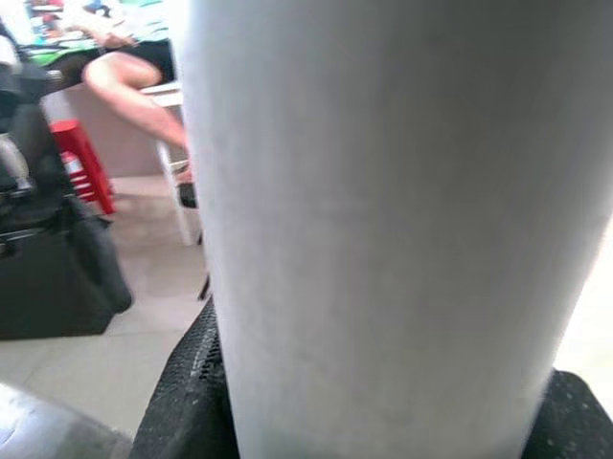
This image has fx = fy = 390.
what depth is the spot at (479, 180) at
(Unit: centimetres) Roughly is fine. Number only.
5

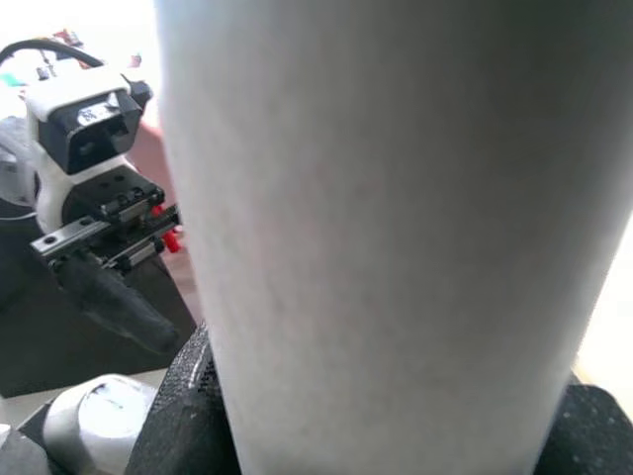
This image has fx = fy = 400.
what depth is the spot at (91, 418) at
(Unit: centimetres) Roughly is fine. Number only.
29

